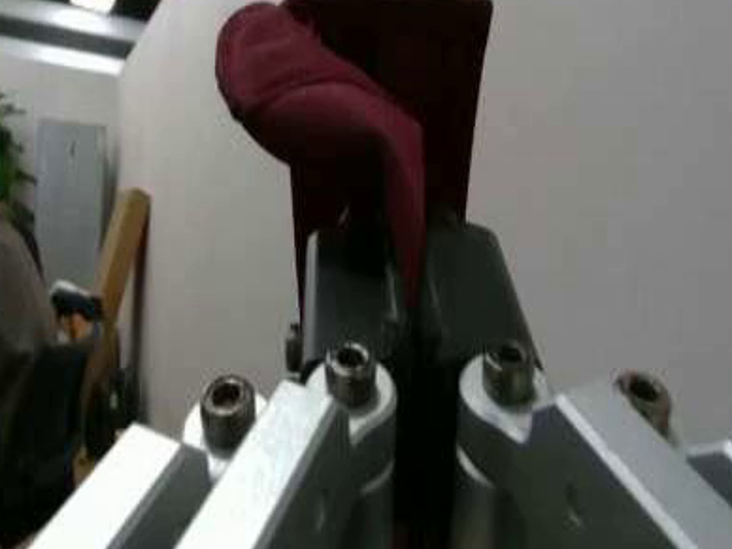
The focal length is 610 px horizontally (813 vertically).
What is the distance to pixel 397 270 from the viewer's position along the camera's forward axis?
0.384 ft

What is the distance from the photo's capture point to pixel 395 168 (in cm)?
11.6

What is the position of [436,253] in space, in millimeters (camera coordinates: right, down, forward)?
(13, -3, 117)

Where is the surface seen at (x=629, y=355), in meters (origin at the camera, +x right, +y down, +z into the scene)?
(0.333, 0.076, 0.802)

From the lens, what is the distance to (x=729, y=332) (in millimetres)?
696

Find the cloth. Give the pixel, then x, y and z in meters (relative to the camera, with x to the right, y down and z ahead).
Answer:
(340, 89), at (-0.005, -0.028, 0.122)

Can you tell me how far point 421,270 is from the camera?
4.55 inches

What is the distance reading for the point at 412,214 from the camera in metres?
0.115

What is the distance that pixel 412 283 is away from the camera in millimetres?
114

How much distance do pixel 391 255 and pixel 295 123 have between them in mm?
28

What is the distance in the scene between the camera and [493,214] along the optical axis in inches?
40.37

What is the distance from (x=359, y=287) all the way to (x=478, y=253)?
0.023 m

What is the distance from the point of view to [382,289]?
0.373 feet
